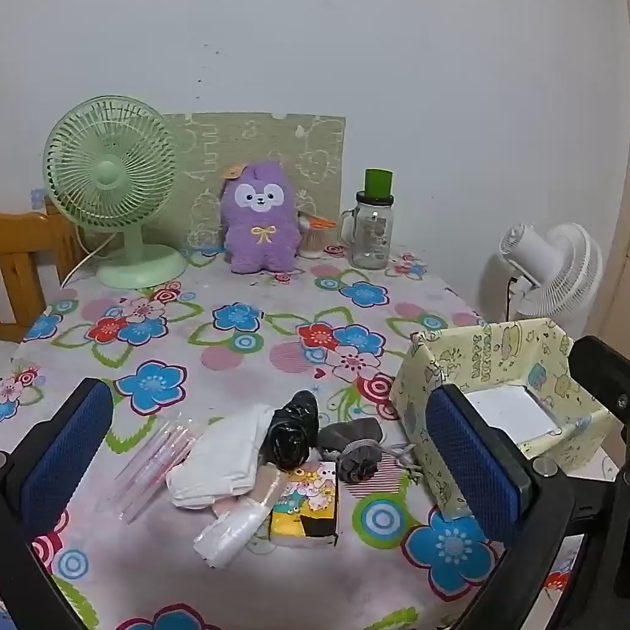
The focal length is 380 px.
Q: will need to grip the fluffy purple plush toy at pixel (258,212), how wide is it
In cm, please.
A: 14.1 centimetres
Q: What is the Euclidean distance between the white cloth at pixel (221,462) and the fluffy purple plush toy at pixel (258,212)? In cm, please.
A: 50.3 centimetres
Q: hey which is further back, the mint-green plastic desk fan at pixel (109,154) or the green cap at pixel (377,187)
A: The green cap
